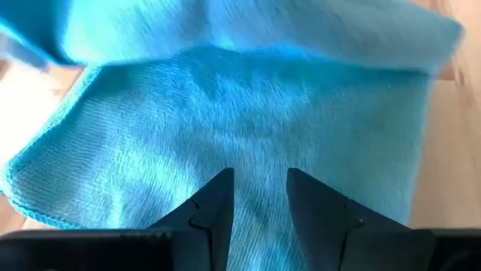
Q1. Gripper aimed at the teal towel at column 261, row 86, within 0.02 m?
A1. No

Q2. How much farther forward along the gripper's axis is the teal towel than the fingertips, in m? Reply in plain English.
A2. About 0.045 m, forward only.

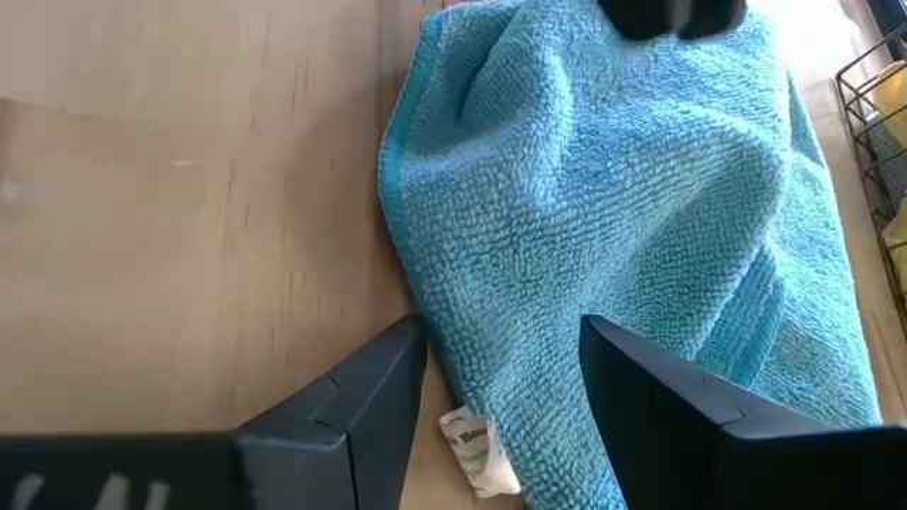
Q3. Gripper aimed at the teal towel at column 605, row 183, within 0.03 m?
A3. No

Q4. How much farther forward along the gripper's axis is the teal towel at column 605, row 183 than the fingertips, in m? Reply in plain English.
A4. About 0.018 m, forward only.

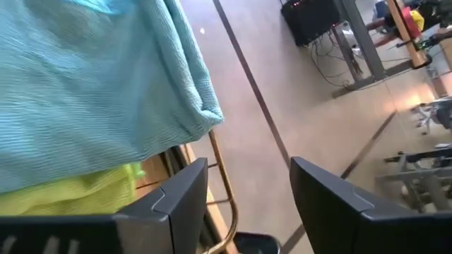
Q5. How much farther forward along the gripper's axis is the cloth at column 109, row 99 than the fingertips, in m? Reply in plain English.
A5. About 0.066 m, forward only.

